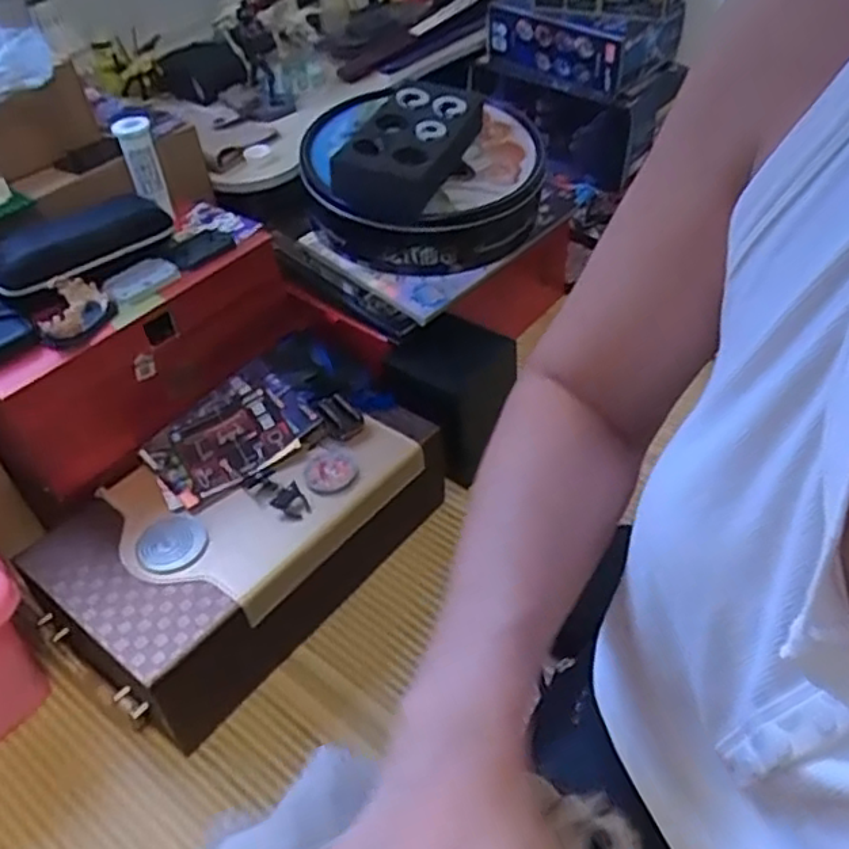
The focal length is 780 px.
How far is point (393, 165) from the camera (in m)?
0.79
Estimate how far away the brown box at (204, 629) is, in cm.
74.4
